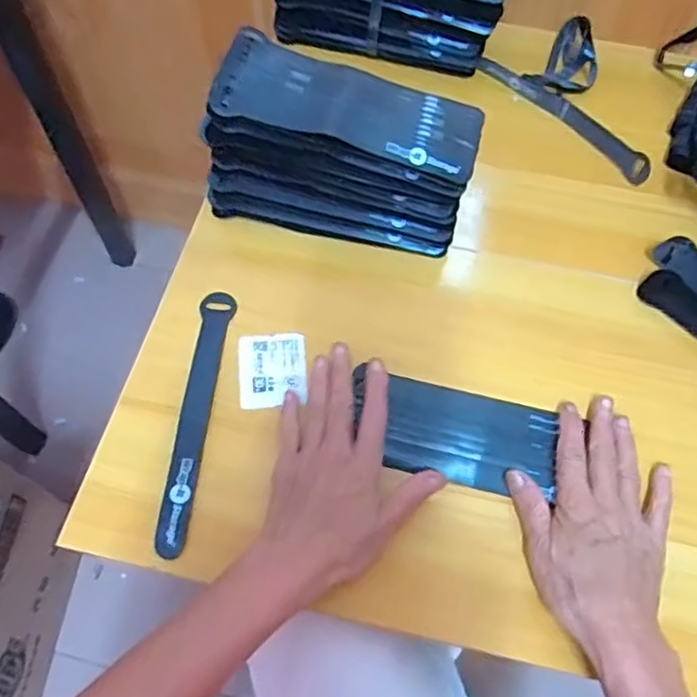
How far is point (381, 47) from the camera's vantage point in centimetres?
59.7

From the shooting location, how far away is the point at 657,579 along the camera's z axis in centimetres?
39.1

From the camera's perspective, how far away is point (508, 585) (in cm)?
40.9

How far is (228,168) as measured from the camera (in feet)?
1.648

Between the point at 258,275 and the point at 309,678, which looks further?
the point at 258,275

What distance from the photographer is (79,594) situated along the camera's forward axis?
0.864 m

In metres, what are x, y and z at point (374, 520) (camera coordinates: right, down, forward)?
(0.016, 0.106, 0.389)

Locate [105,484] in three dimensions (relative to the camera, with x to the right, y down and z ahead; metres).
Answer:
(-0.162, 0.090, 0.421)

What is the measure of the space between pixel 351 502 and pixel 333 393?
0.264 feet

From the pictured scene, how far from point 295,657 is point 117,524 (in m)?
0.146

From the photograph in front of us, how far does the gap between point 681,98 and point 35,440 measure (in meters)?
0.999

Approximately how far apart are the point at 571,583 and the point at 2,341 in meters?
0.980

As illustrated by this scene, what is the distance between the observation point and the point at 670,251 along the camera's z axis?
512mm

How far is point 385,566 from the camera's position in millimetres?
416

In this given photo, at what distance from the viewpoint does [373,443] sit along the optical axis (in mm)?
425

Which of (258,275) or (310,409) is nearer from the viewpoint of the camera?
(310,409)

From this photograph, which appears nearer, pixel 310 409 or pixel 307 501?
pixel 307 501

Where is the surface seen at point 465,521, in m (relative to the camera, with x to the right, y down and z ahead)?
(0.079, 0.117, 0.426)

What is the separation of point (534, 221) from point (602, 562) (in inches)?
12.22

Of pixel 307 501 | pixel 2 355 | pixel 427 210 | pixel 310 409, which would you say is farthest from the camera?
pixel 2 355

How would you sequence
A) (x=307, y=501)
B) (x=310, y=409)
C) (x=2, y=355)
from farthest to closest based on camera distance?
1. (x=2, y=355)
2. (x=310, y=409)
3. (x=307, y=501)

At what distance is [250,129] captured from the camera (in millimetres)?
470

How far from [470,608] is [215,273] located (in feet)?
1.013
